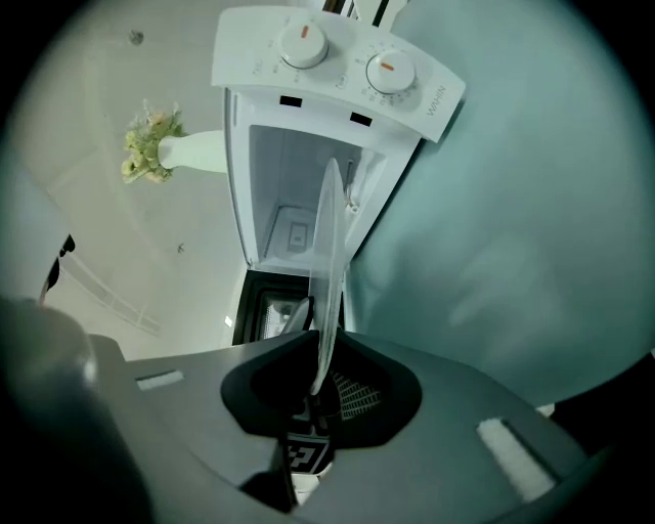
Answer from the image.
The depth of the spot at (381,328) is 0.219 m.
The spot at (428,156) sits 0.151 m from the camera.
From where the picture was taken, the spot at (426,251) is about 0.157 m away.
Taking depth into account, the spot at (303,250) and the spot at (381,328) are 0.280 m apart.
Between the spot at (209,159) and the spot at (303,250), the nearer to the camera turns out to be the spot at (209,159).
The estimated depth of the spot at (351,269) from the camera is 0.356 m.
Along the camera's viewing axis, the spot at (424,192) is 0.162 m out.
